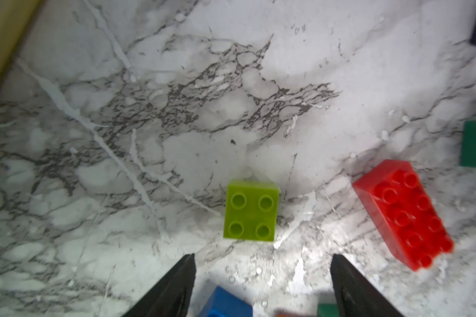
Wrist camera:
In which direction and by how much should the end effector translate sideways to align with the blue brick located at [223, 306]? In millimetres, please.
24 mm left
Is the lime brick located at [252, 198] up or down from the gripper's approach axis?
Up
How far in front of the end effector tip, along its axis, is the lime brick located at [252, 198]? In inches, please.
Roughly 0.9 in
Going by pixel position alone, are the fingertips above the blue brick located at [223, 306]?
Yes
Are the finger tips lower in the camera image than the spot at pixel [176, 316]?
No
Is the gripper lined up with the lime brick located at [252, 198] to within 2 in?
Yes
